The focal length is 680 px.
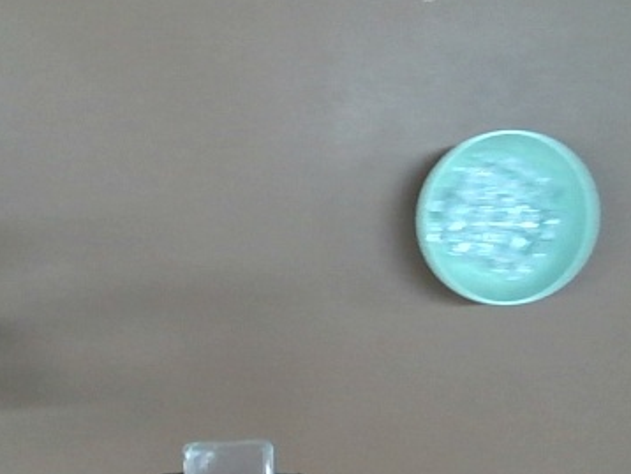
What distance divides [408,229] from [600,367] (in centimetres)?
20.8

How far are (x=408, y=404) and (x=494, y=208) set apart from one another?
0.604 feet

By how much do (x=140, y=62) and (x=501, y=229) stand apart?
32.7cm

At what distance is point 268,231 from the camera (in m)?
0.580

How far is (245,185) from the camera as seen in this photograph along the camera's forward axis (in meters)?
0.576

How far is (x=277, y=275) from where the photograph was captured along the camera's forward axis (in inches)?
22.97

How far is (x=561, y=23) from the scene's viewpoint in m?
0.577

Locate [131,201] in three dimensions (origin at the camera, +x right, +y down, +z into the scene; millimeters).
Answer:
(-157, -30, 573)

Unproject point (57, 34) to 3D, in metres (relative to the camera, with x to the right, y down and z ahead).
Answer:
(-0.214, -0.168, 0.559)

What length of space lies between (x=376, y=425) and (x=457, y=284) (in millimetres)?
151

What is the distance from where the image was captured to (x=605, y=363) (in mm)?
601

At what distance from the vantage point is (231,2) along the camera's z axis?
563 mm

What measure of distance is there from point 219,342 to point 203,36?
0.848 ft

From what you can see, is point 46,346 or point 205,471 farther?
point 46,346

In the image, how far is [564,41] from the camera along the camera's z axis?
1.896 ft

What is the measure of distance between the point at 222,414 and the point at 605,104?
0.418 m

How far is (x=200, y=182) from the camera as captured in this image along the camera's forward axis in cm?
57.4

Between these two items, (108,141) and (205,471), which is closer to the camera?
(205,471)

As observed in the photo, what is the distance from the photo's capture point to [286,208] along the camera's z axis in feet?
1.900

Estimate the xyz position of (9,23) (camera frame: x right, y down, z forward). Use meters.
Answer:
(-0.254, -0.177, 0.557)
